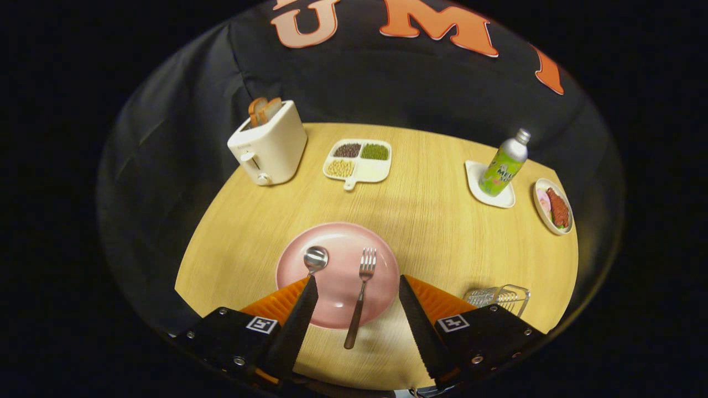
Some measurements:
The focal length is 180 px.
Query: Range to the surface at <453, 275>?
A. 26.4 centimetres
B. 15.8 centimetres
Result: A.
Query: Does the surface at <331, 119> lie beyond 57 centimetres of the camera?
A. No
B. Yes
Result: B.
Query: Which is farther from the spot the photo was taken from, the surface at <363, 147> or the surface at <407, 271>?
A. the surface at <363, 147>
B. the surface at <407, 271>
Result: A.
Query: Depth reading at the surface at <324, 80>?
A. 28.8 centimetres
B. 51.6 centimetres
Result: B.
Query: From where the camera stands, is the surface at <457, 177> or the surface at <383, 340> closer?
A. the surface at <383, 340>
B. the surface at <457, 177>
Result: A.
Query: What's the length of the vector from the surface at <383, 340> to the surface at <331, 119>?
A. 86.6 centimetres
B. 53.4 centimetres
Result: A.
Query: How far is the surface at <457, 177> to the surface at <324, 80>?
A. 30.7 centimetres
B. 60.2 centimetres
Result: B.
